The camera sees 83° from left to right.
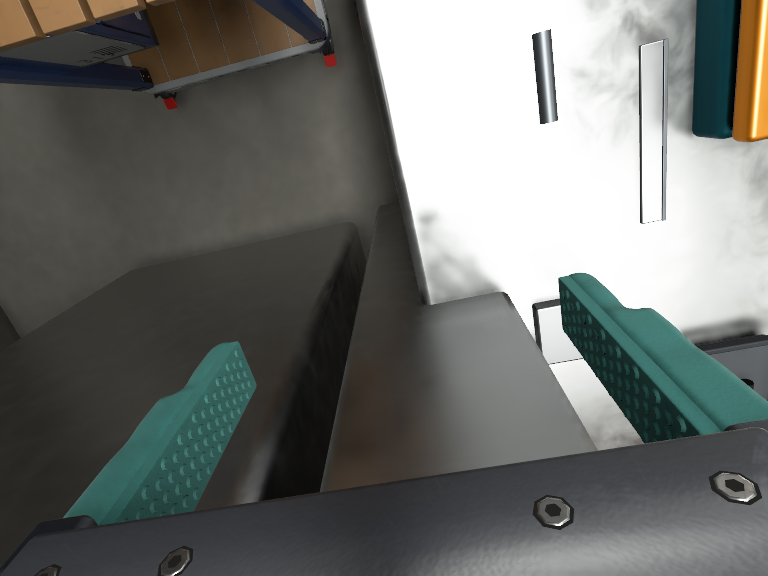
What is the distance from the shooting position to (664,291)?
0.63m

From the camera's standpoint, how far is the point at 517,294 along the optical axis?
25.30 inches

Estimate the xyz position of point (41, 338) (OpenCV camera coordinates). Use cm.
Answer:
(-82.5, 12.2, 104.8)

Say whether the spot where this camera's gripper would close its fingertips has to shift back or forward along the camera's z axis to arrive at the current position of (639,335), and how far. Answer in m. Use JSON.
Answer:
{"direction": "back", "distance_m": 0.050}

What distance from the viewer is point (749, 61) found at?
0.43 meters

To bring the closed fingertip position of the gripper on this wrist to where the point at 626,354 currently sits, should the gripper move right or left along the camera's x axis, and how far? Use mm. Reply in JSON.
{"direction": "right", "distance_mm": 50}

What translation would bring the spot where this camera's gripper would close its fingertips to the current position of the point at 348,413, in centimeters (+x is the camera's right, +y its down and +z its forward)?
(-4.2, 11.6, 30.8)

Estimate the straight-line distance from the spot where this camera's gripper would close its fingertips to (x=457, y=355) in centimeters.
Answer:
37.5

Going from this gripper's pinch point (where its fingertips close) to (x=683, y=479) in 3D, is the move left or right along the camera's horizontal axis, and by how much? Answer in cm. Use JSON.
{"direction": "right", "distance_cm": 3.2}

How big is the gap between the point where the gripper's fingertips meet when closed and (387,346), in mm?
422

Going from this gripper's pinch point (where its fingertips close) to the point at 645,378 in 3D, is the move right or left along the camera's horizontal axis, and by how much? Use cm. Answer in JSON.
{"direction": "right", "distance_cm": 5.0}

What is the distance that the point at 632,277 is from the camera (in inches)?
24.67

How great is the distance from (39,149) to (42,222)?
252mm

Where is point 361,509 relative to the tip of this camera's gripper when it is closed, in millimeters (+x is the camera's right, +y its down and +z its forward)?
(-8, 14, -92)

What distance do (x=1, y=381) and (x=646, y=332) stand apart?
1.12 m

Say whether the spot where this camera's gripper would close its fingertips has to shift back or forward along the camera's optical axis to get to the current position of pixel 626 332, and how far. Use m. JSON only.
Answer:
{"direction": "back", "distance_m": 0.047}

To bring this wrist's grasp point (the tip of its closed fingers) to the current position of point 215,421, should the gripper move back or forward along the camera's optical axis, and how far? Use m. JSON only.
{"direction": "back", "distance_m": 0.022}

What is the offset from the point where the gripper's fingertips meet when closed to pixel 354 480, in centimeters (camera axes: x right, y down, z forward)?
(-3.0, 14.9, 22.1)

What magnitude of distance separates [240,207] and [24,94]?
723 millimetres

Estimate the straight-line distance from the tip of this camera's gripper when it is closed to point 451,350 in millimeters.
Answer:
386
